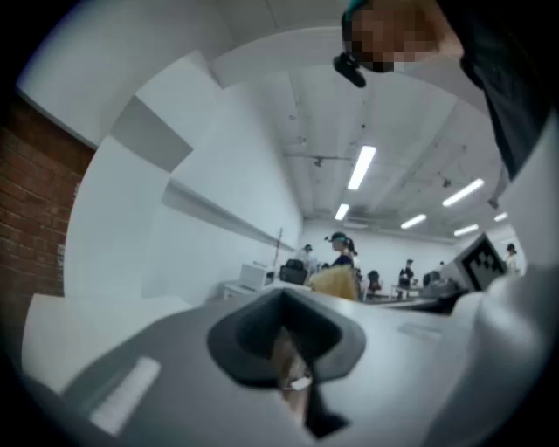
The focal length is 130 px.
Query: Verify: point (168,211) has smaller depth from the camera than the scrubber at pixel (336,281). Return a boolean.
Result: False
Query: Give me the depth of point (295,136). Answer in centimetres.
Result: 197.3
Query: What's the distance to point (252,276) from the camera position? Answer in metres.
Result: 1.286
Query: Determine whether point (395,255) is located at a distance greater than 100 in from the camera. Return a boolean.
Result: True
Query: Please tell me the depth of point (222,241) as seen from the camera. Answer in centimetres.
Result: 133.0
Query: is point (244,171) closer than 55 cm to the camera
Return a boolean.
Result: False
